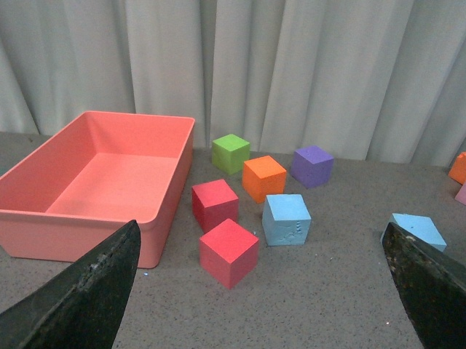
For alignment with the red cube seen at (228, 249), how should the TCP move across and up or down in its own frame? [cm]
1.5 centimetres left; 20.1 centimetres down
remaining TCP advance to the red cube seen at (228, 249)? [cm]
20.3 centimetres
